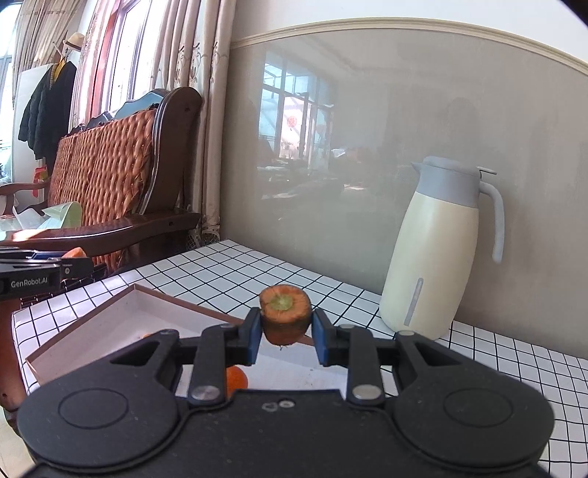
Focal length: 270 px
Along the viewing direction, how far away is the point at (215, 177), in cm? About 69.8 cm.
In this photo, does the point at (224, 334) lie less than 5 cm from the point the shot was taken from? Nope.
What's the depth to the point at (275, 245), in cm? About 67.2 cm.
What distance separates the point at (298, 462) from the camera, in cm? About 3.8 cm.
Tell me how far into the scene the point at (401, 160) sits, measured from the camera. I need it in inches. About 18.2 in.
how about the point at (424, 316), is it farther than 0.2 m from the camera Yep.
